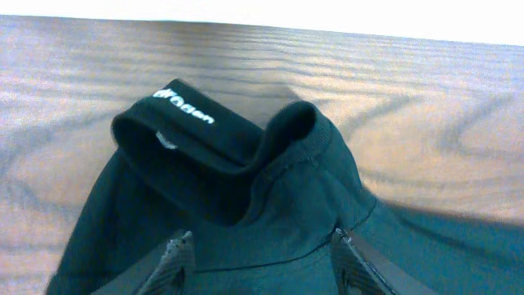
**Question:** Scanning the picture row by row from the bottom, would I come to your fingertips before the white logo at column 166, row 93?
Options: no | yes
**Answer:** yes

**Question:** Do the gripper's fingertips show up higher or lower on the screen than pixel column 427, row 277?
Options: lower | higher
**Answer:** higher

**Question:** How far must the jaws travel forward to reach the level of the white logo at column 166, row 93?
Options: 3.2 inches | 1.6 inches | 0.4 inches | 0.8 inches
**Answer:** 3.2 inches

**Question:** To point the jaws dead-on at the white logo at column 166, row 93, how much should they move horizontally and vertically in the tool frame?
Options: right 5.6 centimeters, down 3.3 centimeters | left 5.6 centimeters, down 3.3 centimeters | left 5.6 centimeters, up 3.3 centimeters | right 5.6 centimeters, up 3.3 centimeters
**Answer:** left 5.6 centimeters, up 3.3 centimeters

